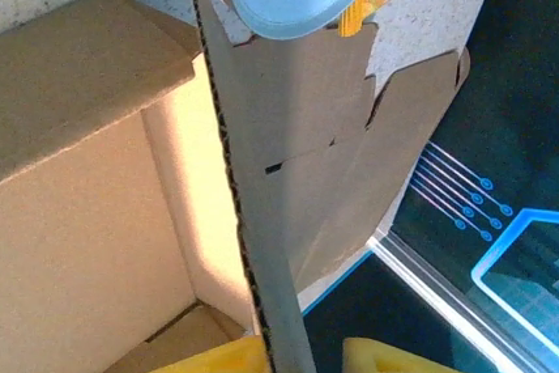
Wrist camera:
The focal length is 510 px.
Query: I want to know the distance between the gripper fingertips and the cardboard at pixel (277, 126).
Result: 0.243 m.
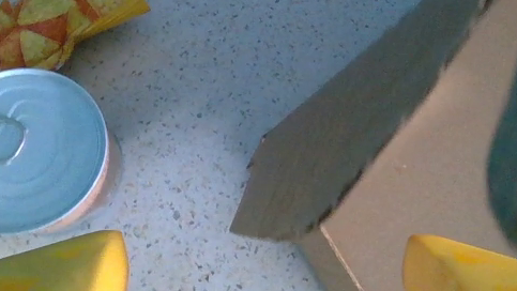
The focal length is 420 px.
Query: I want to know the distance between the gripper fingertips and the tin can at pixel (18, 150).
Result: 0.141 m.
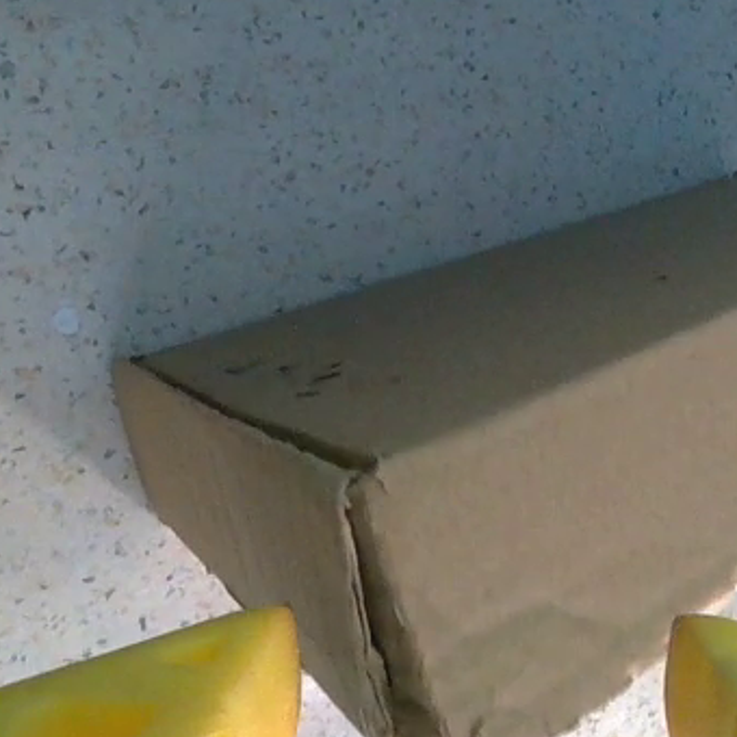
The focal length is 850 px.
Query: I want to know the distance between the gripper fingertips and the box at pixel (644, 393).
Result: 0.064 m.
